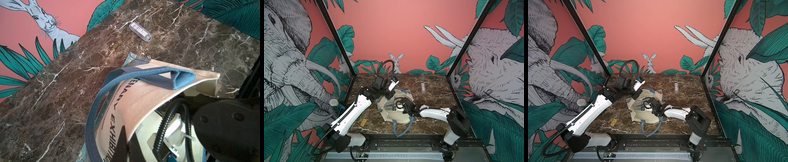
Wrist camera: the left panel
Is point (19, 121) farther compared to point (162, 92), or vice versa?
point (19, 121)

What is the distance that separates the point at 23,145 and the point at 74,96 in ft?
0.796

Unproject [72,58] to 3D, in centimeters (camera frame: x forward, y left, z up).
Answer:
(46.8, 28.1, 9.7)

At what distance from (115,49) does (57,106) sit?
0.351 metres

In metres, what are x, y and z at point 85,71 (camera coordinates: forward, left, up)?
(0.437, 0.201, 0.030)

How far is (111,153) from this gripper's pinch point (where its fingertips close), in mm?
39

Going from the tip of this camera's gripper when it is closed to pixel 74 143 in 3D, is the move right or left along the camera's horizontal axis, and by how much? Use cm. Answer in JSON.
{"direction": "left", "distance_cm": 19.9}

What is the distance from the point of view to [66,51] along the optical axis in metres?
0.486

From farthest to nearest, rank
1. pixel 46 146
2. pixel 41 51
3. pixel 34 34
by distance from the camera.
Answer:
pixel 41 51
pixel 34 34
pixel 46 146

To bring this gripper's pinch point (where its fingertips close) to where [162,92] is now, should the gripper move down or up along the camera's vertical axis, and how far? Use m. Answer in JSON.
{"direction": "up", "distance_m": 0.036}

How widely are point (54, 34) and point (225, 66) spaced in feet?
2.554

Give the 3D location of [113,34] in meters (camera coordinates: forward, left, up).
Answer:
(0.499, 0.077, 0.229)

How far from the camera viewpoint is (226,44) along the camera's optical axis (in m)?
0.423

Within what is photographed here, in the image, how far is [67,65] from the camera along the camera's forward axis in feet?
1.499

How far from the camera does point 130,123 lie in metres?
0.089

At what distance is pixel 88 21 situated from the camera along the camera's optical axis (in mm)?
510

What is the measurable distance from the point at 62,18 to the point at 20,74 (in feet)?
1.007

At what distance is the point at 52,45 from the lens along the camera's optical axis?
0.447m

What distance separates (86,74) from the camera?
431mm

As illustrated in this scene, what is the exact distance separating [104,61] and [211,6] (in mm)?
666

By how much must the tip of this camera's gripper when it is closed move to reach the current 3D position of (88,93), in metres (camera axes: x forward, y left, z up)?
(0.304, 0.172, -0.012)

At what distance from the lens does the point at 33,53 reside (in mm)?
412

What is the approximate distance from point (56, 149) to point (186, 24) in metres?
0.788

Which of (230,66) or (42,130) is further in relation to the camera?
(230,66)

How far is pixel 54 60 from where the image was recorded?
473 mm

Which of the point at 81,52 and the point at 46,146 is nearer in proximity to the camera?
the point at 46,146

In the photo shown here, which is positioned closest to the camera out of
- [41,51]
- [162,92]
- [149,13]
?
[162,92]
